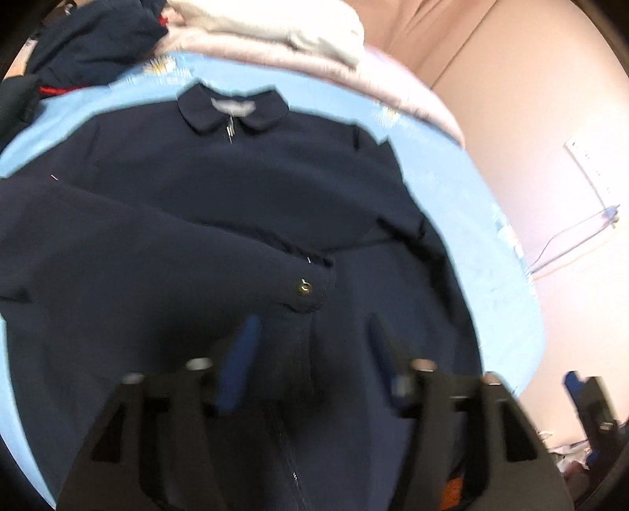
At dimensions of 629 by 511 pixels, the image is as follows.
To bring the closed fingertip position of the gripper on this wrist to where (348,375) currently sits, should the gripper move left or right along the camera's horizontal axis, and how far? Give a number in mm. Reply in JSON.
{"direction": "right", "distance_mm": 27}

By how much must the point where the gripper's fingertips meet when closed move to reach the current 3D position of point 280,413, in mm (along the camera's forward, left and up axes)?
(15, 24, -76)

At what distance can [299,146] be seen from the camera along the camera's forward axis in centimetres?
25.0

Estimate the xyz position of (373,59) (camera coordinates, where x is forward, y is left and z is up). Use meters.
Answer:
(0.642, -0.214, 0.724)

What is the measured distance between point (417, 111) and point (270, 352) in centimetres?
77.2

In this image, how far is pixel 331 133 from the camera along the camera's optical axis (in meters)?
0.336

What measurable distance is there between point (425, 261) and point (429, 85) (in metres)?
1.518

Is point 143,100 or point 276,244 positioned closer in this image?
point 276,244

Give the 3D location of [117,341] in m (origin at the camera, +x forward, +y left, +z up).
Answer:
(0.119, 0.137, -0.058)

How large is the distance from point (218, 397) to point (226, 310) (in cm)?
10.8

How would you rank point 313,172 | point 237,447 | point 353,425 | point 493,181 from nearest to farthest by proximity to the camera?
point 237,447 → point 353,425 → point 313,172 → point 493,181

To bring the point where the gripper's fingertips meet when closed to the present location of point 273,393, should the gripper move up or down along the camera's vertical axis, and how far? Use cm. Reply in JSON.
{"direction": "down", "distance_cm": 6.2}

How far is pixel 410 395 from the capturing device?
0.064 m

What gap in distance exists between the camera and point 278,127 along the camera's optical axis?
30.4 centimetres

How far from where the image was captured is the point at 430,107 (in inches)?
23.94

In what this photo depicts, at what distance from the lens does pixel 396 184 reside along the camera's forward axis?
26.7cm

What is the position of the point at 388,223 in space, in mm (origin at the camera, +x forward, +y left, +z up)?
(244, -77, 36)

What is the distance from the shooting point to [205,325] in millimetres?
151

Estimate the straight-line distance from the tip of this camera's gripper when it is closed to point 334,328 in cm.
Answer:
7.2

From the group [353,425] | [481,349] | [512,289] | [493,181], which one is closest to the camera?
[353,425]

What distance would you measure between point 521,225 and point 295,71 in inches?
41.06

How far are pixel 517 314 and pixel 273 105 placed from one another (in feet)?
1.912

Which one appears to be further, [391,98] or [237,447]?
[391,98]

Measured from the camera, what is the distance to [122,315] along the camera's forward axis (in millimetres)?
128

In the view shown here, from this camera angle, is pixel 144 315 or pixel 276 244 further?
pixel 276 244

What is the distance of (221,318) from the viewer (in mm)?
158

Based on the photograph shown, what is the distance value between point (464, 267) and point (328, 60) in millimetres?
569
